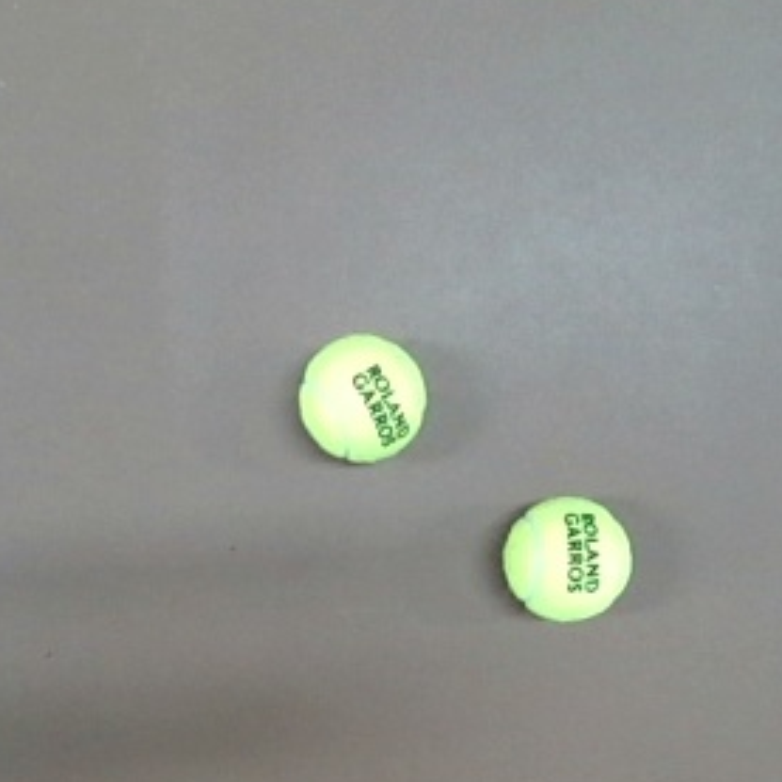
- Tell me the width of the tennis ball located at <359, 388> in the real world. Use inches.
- Roughly 2.6 inches.
